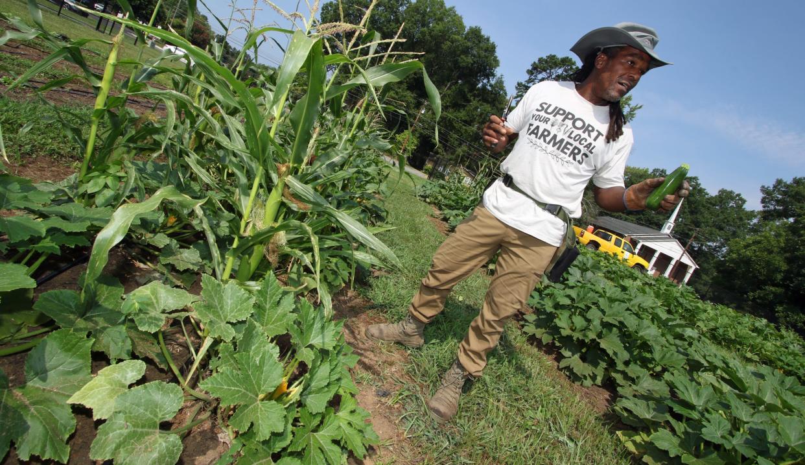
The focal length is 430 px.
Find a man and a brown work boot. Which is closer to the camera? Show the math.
Man: pixel (536, 196), depth ~ 174.7 cm
Brown work boot: pixel (398, 332), depth ~ 196.4 cm
Comparison: 174.7 < 196.4
Answer: man
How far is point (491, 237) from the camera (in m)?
1.815
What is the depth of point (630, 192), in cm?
177.5
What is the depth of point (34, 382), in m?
1.022
